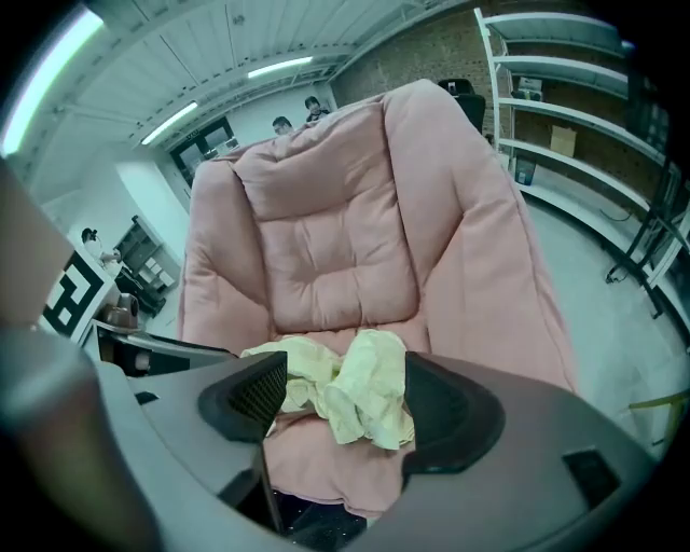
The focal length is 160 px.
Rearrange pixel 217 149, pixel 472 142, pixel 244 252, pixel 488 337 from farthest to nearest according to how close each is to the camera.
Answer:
pixel 217 149
pixel 244 252
pixel 472 142
pixel 488 337

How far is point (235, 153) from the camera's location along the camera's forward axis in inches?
13.09

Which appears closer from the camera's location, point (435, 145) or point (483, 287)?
point (483, 287)

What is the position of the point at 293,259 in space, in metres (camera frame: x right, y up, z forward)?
(-0.117, 0.033, 0.366)

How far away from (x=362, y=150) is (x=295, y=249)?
256mm

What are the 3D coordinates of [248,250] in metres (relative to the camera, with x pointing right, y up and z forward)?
(-0.228, 0.054, 0.354)

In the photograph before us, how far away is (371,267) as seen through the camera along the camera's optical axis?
13.17 inches

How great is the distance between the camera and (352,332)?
1.194 feet

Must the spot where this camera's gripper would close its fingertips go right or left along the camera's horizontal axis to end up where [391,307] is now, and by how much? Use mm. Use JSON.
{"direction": "right", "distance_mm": 105}

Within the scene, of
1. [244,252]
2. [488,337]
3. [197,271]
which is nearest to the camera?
[488,337]

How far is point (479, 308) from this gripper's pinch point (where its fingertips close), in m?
0.179

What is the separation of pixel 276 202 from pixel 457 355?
437mm

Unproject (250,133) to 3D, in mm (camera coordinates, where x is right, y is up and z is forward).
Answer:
(-2376, 3560, 3020)

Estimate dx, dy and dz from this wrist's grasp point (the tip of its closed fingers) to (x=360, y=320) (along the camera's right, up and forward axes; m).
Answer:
(0.044, -0.054, 0.251)

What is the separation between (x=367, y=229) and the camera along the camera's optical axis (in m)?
0.325

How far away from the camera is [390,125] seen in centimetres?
25.1

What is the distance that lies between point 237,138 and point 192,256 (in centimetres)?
499.5

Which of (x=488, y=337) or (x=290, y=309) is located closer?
(x=488, y=337)

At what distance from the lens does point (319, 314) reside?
370 millimetres

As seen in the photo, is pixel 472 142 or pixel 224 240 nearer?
pixel 472 142

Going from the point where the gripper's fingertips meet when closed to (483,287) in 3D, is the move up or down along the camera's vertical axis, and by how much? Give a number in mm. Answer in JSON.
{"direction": "up", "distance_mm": 36}

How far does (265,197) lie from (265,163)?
0.253 feet

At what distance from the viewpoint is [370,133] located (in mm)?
266

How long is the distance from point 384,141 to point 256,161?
0.923 feet

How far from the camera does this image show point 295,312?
37.4 centimetres

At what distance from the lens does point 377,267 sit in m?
0.327

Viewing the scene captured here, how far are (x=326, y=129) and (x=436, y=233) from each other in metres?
0.295
